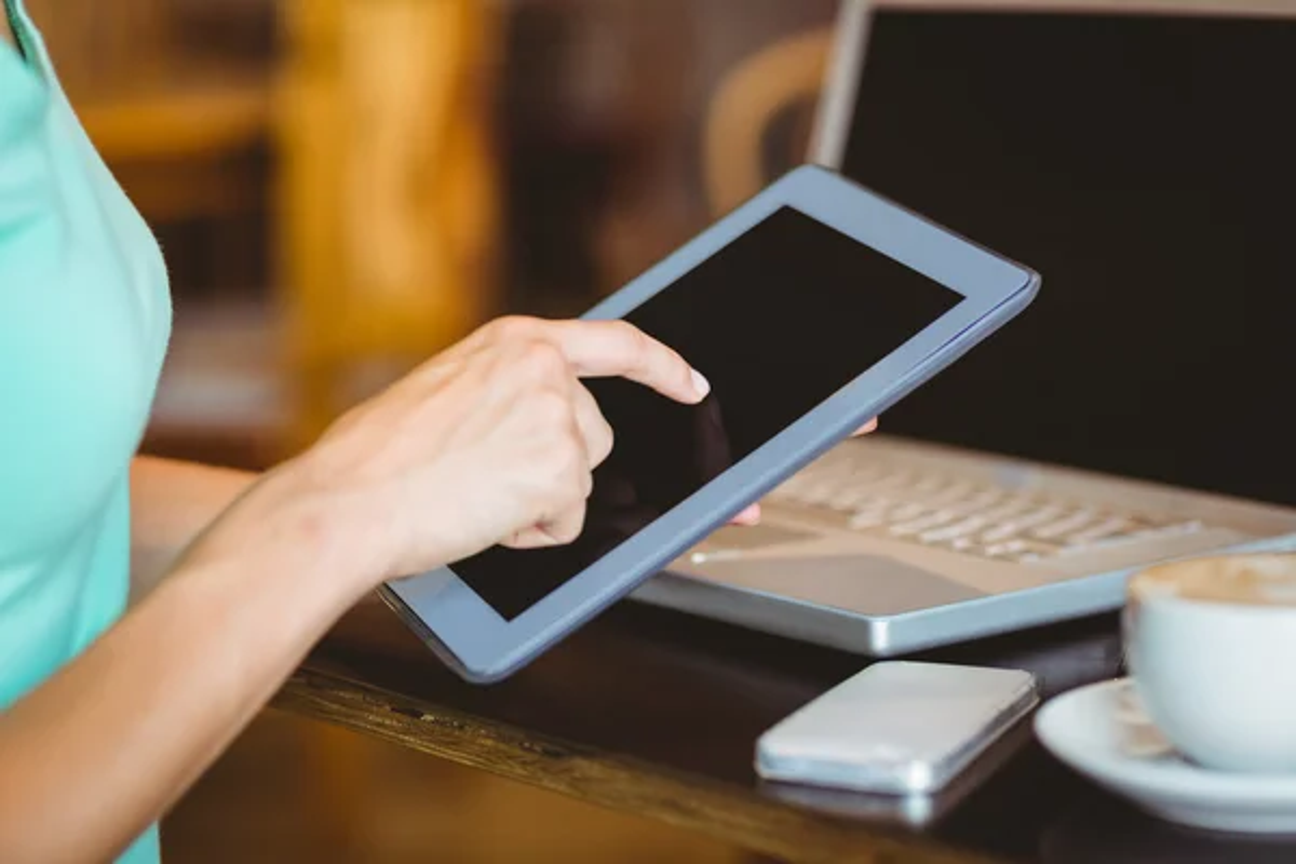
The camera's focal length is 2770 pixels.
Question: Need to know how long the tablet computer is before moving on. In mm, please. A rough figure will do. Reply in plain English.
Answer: Approximately 210 mm.

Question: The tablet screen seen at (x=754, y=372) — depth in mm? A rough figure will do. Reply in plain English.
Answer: Around 905 mm.

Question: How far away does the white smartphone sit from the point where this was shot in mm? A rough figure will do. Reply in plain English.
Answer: Depth: 823 mm.

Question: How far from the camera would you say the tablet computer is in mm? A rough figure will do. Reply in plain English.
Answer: I'd say 885 mm.

